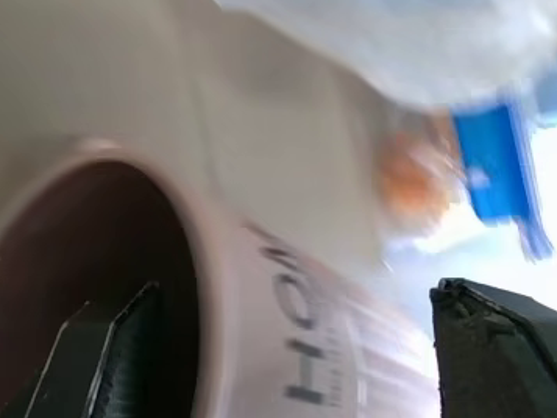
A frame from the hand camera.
Prompt: Estimate the distance from the camera to the point at (489, 371). Measure in cm.
Response: Estimated at 7.9 centimeters.

Prompt: At which pixel can you see a pink cup, and how far away, in cm? (Use "missing" if it's out of view.)
Response: (325, 395), 10.3 centimeters

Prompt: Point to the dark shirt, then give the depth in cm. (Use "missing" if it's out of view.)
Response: missing

